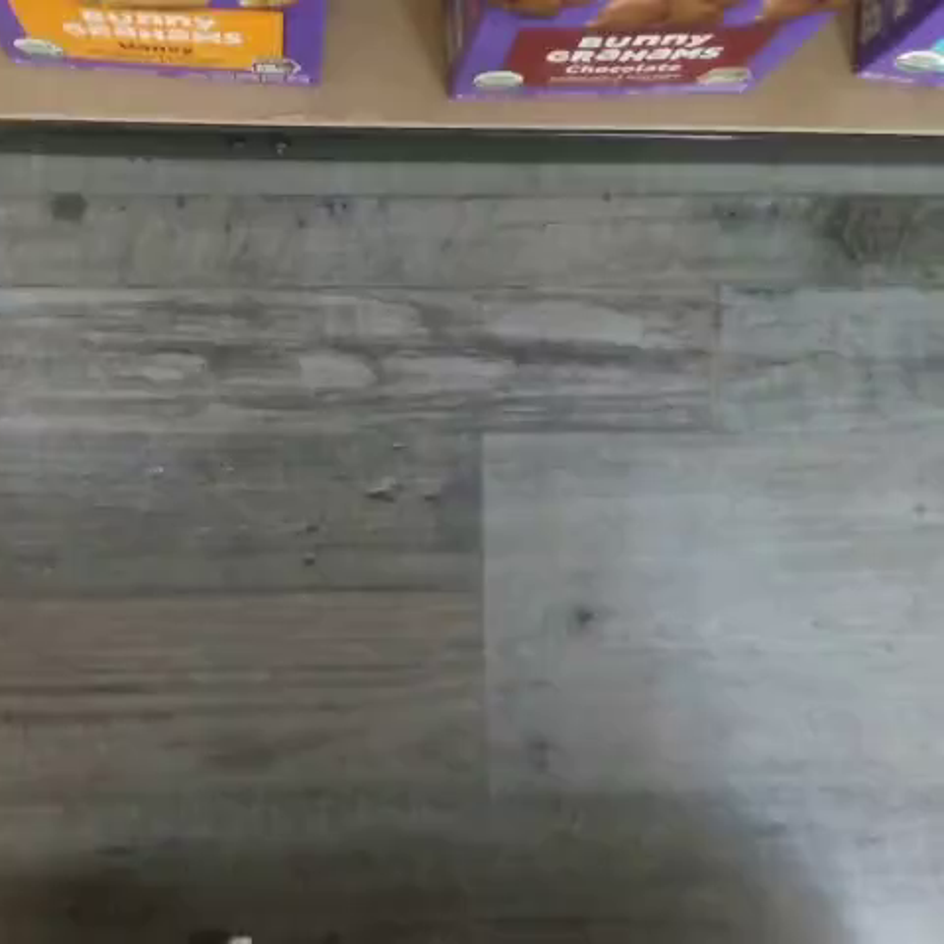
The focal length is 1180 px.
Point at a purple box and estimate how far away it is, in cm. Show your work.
Pixel: (229, 40)
Edge pixels: (0, 42), (323, 42)
Size in the image = 323 - 0 = 323 px
Actual size ~ 13.8 cm
Distance = focal length * actual size / size in the image = 1180 * 13.8 / 323 = 50.4 cm
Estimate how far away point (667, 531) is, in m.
0.61
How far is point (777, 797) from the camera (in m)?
0.62
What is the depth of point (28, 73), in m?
0.54
